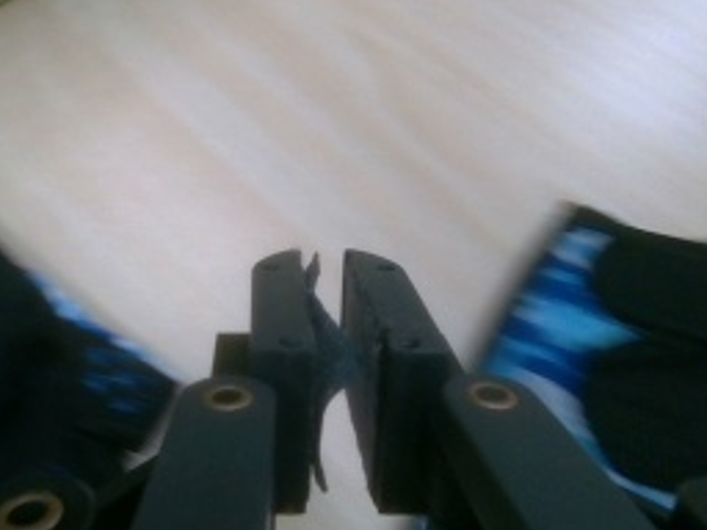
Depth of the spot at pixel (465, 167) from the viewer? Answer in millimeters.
193 mm

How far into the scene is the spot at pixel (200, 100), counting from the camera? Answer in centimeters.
19.2 cm

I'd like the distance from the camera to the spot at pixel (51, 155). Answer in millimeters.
175 mm

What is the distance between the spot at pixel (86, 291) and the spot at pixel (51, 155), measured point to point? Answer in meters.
0.050 m

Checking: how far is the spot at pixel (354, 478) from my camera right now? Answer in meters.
0.146 m

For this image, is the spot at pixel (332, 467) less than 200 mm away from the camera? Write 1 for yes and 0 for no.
1

